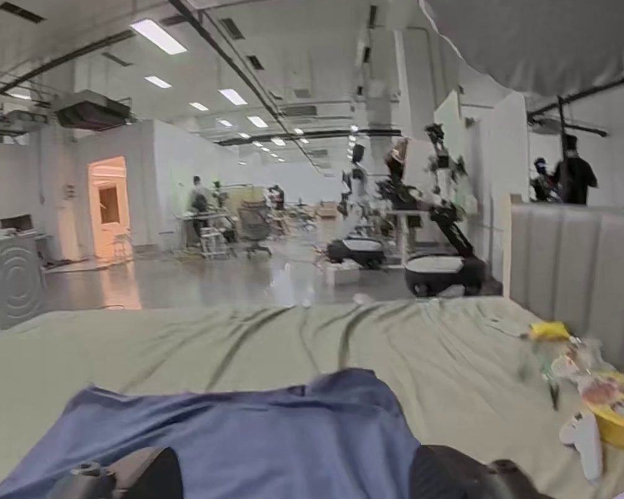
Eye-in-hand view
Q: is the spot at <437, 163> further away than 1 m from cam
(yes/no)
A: yes
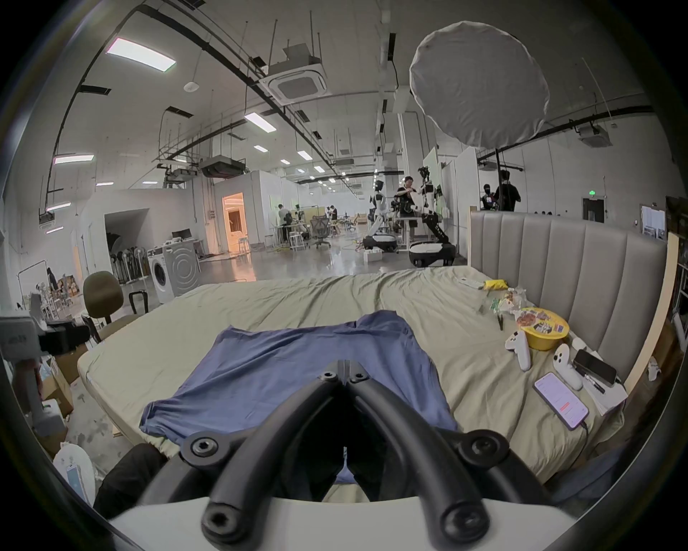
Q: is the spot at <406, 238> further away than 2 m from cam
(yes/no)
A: yes
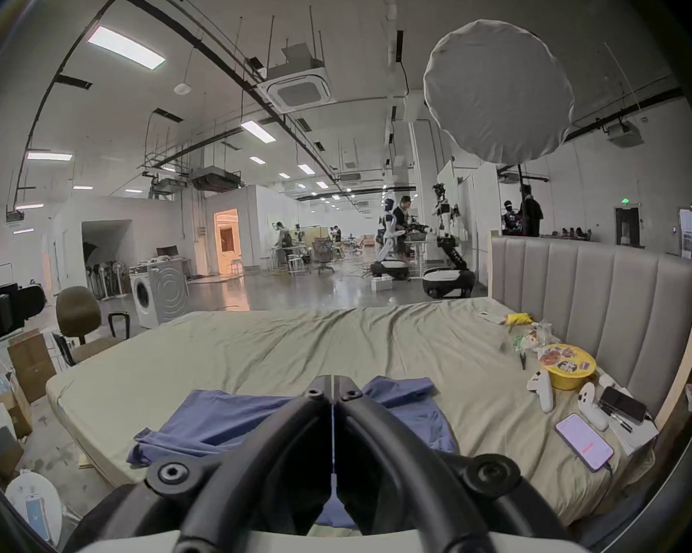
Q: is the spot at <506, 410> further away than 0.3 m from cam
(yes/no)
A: yes
